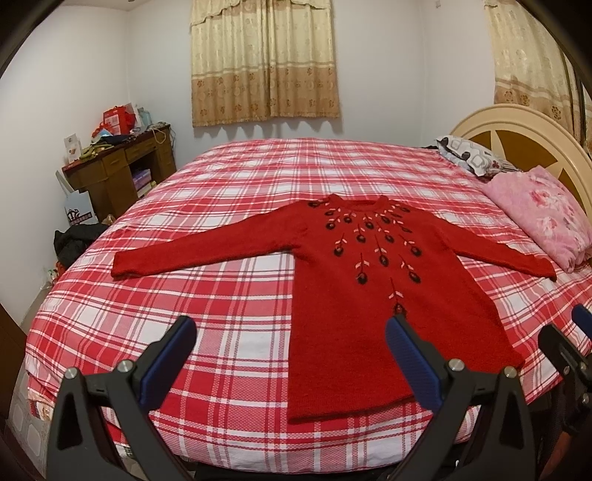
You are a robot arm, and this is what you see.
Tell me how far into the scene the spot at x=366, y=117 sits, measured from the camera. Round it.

It's about 75 inches away.

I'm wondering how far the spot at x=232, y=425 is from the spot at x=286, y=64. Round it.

I get 94 inches.

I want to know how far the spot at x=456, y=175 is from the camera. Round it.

About 33 inches from the camera.

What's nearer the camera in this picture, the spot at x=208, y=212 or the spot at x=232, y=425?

I'd say the spot at x=232, y=425.

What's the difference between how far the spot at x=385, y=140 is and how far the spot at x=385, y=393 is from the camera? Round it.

It's 71 inches deeper.

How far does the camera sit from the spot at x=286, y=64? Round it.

Its depth is about 62 inches.

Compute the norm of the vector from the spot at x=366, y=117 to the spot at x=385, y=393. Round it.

Roughly 93 inches.

